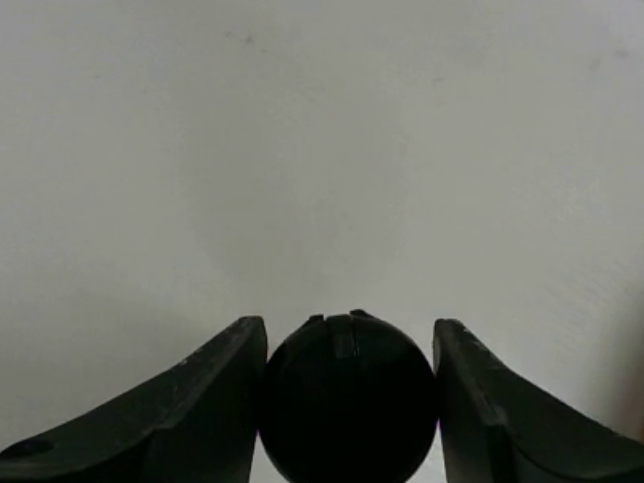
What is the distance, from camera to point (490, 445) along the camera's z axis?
0.078 m

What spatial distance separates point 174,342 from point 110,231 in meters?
0.060

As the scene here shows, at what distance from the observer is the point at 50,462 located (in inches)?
2.74

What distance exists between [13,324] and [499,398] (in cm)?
25.0

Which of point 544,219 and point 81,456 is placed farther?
point 544,219

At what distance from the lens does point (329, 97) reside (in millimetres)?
331

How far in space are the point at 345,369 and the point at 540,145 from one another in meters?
0.248

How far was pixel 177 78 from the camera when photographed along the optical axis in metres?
0.323

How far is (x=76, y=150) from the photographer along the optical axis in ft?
1.007

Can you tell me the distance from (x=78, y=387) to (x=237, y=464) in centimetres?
17.7

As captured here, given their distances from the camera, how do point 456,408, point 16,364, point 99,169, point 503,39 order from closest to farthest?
point 456,408 < point 16,364 < point 99,169 < point 503,39

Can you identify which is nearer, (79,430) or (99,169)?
(79,430)

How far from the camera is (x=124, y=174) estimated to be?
30.6cm

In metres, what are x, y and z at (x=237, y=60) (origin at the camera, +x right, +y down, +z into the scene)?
(-0.043, -0.093, 0.330)

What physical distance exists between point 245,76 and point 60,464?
0.282 m

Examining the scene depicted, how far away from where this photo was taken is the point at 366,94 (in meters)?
0.334

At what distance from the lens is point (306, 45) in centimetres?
33.8

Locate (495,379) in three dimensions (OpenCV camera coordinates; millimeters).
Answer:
(29, 23, 101)

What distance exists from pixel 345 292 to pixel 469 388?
0.207m

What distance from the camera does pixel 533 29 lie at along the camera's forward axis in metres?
0.360

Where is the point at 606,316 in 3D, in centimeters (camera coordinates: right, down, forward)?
(14.9, 3.9, 31.7)

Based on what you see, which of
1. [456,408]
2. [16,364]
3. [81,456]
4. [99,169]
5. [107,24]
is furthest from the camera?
[107,24]

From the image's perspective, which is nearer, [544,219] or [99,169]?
[99,169]
